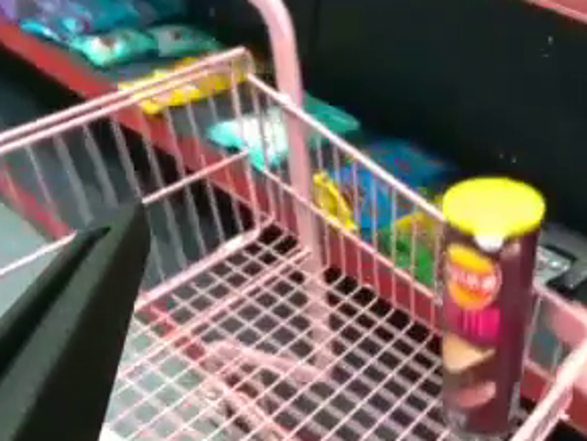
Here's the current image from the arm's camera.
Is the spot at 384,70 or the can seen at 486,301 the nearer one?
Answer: can seen at 486,301
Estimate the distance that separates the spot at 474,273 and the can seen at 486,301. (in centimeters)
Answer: 2.5
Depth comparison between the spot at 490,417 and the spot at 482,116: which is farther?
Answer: spot at 482,116
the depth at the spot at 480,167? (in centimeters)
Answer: 99.7
